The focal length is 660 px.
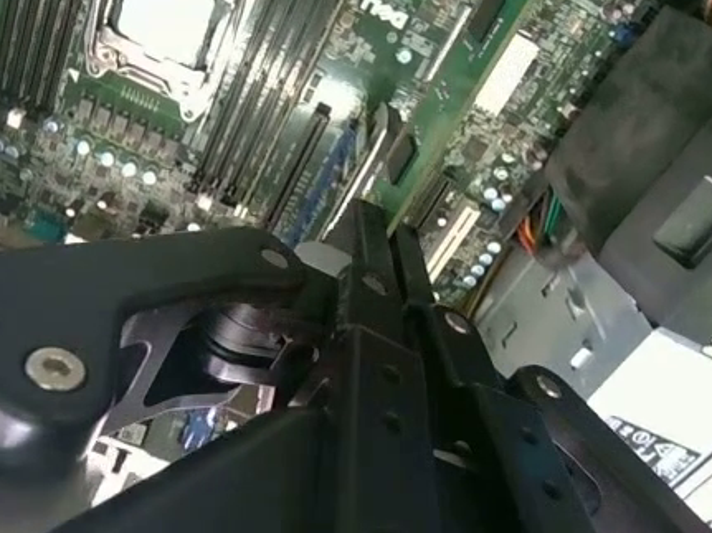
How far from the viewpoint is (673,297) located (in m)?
0.254

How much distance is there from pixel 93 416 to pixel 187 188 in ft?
1.093

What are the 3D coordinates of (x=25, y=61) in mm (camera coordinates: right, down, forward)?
(-183, -113, 355)

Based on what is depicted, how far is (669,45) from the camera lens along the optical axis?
0.293m

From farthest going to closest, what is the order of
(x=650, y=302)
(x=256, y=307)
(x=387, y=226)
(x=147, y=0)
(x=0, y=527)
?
(x=147, y=0), (x=650, y=302), (x=387, y=226), (x=256, y=307), (x=0, y=527)

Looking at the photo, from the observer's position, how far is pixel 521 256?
1.295 ft

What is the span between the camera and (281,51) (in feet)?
1.149

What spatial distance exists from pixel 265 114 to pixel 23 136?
0.476ft

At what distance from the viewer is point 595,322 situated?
11.85 inches

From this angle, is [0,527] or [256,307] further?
[256,307]

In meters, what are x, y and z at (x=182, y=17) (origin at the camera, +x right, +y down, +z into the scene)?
(-0.090, -0.129, 0.336)

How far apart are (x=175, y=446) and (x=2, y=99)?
0.215 meters

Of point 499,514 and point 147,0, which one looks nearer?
point 499,514

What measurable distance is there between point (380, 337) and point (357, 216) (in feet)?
0.209

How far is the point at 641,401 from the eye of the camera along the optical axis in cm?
28.0

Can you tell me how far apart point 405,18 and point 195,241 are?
26.8 centimetres

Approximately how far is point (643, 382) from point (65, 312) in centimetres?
25.3

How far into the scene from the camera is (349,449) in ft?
0.253

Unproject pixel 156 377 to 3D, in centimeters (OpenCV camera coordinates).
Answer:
(-3.2, 1.8, 10.3)

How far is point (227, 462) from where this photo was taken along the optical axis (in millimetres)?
75

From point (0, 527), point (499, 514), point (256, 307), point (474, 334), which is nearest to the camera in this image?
point (0, 527)

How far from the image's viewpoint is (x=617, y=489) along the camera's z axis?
10.5cm

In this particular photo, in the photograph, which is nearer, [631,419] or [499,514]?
[499,514]
